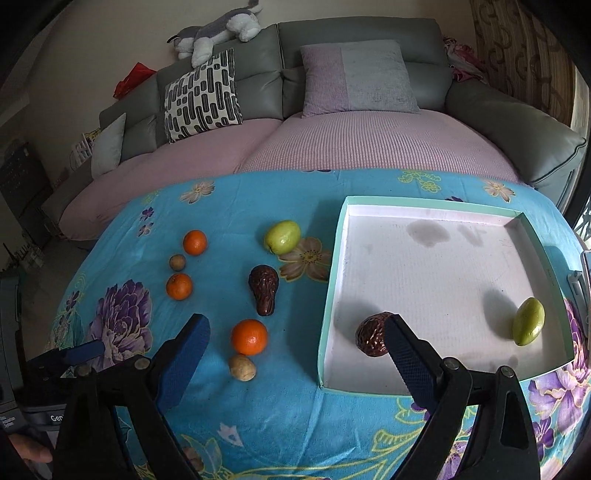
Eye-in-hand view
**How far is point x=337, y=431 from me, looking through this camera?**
Approx. 14.2 centimeters.

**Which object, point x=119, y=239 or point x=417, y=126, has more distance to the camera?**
Point x=417, y=126.

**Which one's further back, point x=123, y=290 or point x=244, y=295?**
Point x=123, y=290.

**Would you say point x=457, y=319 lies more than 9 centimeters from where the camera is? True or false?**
True.

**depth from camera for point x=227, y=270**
Approx. 28.6 centimeters.

